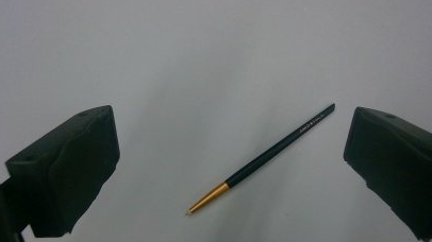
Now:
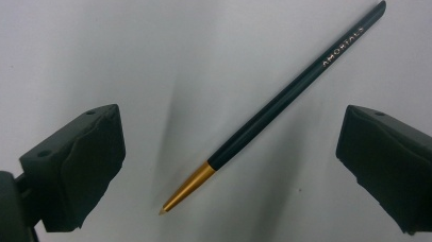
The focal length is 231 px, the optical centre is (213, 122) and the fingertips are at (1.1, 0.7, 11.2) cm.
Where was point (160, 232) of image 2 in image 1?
[182, 233]
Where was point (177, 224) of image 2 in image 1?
[196, 229]
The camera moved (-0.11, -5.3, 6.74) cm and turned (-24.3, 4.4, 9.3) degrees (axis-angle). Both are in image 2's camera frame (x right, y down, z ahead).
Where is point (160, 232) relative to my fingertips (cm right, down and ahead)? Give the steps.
Same point in image 1: (182, 233)
Lens distortion: small
Corrected for the turn = (182, 233) rotated by (24.3, -4.4, -9.3) degrees = (177, 133)
Disparity in y = 133 - 232 = -99 px
Pixels from centre = 133 - 122 = 11 px
Depth = (focal length · move down - pixels from centre · move ahead) / disparity = (231 · (-5.3) - 11 · 6.74) / (-99) = (-1224.3 - 74.14) / (-99) = -1298.44 / (-99) = 13.1 cm
Right of the camera = (x - centre x) · depth / focal length = (160 - 213) · 13.1 / 231 = -3.0 cm
Down from the camera = (y - centre y) · depth / focal length = (232 - 122) · 13.1 / 231 = 6.2 cm
Offset = (right, down, depth) - fingertips = (-3.0, 6.2, 13.1) - (1.1, 0.7, 11.2) = (-4.1, 5.5, 1.9) cm
If I closed now, would that point be between the fingertips? no
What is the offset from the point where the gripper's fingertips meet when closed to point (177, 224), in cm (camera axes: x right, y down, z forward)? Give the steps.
Same point in image 1: (196, 229)
Lens distortion: small
Corrected for the turn = (196, 229) rotated by (24.3, -4.4, -9.3) degrees = (189, 127)
Disparity in y = 127 - 224 = -97 px
Pixels from centre = 127 - 122 = 5 px
Depth = (focal length · move down - pixels from centre · move ahead) / disparity = (231 · (-5.3) - 5 · 6.74) / (-97) = (-1224.3 - 33.7) / (-97) = -1258 / (-97) = 13.0 cm
Right of the camera = (x - centre x) · depth / focal length = (177 - 213) · 13.0 / 231 = -2.0 cm
Down from the camera = (y - centre y) · depth / focal length = (224 - 122) · 13.0 / 231 = 5.7 cm
Offset = (right, down, depth) - fingertips = (-2.0, 5.7, 13.0) - (1.1, 0.7, 11.2) = (-3.1, 5.0, 1.8) cm
If I closed now, would that point be between the fingertips? no
